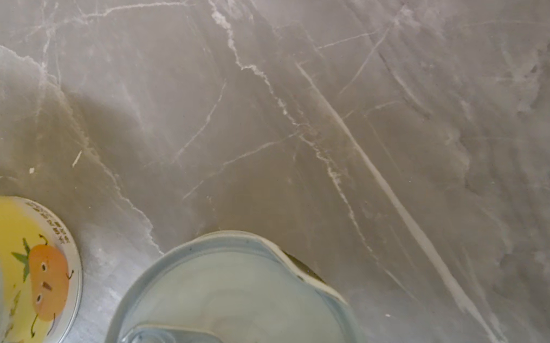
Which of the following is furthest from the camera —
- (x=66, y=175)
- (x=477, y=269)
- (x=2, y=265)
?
(x=477, y=269)

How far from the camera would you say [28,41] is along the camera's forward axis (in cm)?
16.1

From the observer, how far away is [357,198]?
0.17 m

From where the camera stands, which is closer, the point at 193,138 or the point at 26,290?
the point at 26,290

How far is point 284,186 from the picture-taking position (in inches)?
6.74

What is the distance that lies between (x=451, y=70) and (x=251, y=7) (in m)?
0.10

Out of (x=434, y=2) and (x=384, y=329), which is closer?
(x=384, y=329)

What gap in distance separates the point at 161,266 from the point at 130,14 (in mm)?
128

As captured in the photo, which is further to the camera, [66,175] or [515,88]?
[515,88]

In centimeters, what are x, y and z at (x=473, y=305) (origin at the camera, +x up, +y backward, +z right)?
(-5.2, -17.6, 7.9)

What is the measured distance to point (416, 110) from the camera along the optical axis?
0.18 metres

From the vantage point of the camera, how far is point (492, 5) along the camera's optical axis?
0.646ft

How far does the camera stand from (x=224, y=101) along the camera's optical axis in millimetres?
172

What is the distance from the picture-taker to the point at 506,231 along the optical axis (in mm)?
183

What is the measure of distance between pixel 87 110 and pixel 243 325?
121 millimetres

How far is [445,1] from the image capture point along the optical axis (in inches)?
7.64

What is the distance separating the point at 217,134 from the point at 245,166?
0.063 feet

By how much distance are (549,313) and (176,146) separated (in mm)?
168

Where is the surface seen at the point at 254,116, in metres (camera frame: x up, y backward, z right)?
(0.024, -0.173, -0.011)

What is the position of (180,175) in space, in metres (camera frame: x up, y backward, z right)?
(-0.001, -0.164, -0.044)

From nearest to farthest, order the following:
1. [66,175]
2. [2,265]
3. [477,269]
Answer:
1. [2,265]
2. [66,175]
3. [477,269]

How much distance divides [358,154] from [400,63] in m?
0.05

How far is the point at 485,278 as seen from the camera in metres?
0.18
